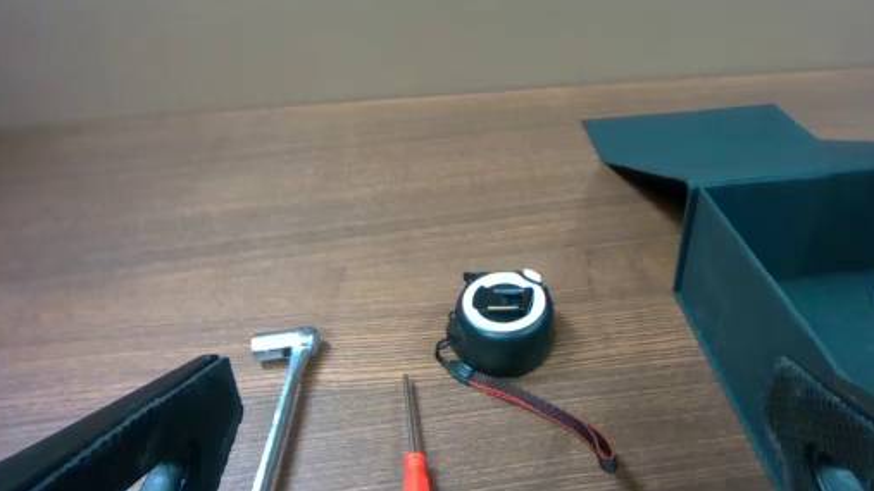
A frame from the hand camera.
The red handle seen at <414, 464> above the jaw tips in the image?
no

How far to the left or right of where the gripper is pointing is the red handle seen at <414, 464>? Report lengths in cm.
left 4.0

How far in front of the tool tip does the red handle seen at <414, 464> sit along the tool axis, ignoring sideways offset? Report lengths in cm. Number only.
9.6

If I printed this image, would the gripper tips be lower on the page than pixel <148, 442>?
no

